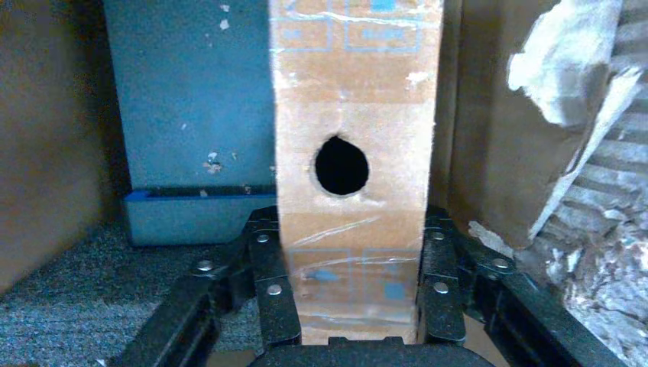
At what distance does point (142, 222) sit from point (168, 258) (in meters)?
0.04

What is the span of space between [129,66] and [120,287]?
150 mm

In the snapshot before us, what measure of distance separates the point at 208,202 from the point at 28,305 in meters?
0.12

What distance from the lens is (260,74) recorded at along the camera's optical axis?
235 millimetres

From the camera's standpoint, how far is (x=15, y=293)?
0.21m

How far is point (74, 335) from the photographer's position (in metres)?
0.20

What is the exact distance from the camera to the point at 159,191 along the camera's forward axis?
25.6cm

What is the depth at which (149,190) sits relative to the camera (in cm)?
25.5

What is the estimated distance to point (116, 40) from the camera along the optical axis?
226mm

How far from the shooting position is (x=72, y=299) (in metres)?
0.20

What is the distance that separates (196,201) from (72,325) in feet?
0.35

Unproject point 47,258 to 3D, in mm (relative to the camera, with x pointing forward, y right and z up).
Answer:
(237, -200, -51)

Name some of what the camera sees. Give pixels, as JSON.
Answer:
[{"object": "taped box", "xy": [351, 115]}]

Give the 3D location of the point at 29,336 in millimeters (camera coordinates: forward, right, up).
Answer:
(203, -182, -91)

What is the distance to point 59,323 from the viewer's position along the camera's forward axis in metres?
0.20
